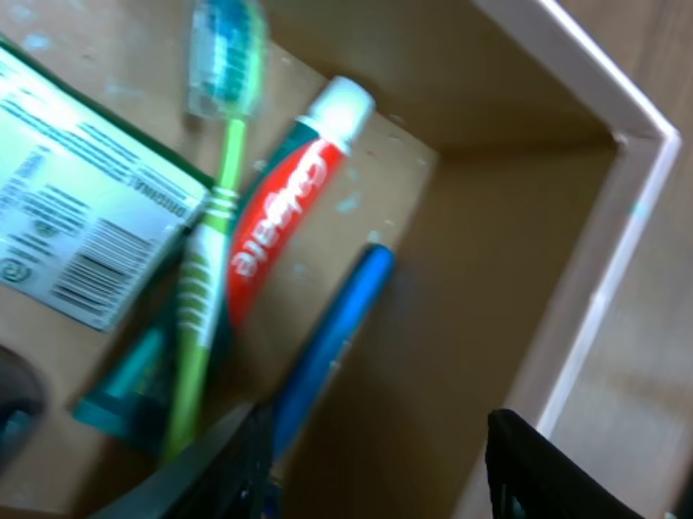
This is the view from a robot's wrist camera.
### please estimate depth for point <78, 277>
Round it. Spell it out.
fourteen centimetres

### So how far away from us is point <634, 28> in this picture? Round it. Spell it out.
twenty-three centimetres

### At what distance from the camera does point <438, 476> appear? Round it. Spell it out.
thirteen centimetres

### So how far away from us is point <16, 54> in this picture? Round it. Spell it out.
twelve centimetres

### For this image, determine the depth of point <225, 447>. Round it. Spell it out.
seven centimetres

